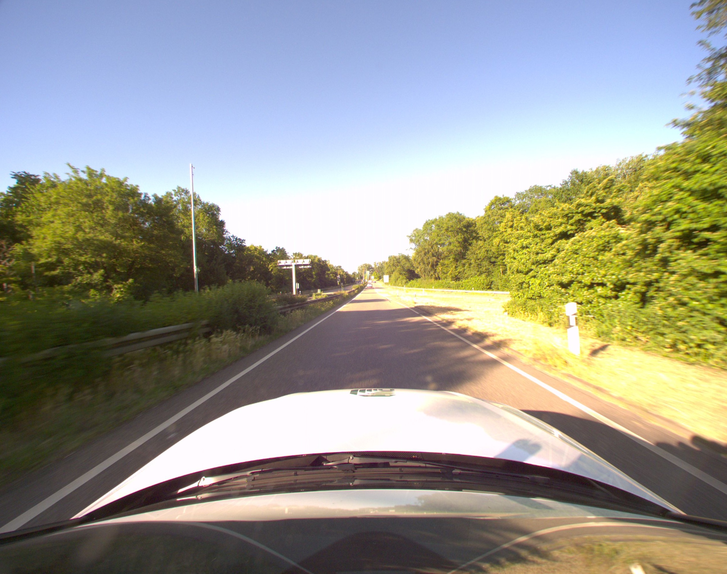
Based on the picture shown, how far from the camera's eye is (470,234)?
7433 centimetres

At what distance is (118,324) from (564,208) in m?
14.9

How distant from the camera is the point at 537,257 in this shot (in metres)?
13.2

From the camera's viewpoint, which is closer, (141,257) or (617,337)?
(617,337)

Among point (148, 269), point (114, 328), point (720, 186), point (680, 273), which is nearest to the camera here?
point (114, 328)

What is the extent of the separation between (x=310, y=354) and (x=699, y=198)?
8684 mm

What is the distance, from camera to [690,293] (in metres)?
5.70

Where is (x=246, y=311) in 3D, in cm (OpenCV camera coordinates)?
(-355, 76, 795)

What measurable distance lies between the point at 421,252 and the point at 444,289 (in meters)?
21.7

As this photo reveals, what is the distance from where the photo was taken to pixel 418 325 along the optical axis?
35.0ft

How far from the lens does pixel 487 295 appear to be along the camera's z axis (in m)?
45.7

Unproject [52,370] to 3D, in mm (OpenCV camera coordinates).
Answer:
(-3846, 1030, 3315)

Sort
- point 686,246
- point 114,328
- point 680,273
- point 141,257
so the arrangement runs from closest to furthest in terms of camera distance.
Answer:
1. point 114,328
2. point 680,273
3. point 686,246
4. point 141,257

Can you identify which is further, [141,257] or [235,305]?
[141,257]

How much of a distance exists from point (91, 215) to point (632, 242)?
2387 centimetres

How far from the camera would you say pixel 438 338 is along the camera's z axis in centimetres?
798

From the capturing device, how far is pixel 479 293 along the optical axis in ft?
156

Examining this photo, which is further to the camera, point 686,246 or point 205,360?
point 686,246

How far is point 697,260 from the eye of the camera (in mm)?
5859

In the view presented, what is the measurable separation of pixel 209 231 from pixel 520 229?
193 ft

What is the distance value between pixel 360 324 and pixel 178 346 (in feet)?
22.5

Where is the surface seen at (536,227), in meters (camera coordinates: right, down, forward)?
(8.41, -2.89, 13.66)

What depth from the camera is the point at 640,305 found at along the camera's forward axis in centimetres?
828
